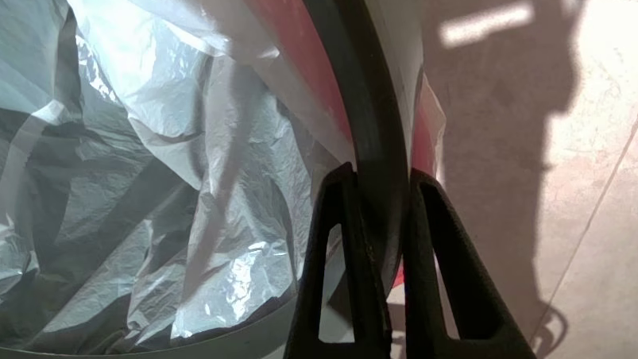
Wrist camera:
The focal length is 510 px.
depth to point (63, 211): 221 mm
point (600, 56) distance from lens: 397 mm
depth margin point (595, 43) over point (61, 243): 171 mm
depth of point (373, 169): 109 mm
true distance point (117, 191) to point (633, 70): 394 mm
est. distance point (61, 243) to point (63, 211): 14 mm
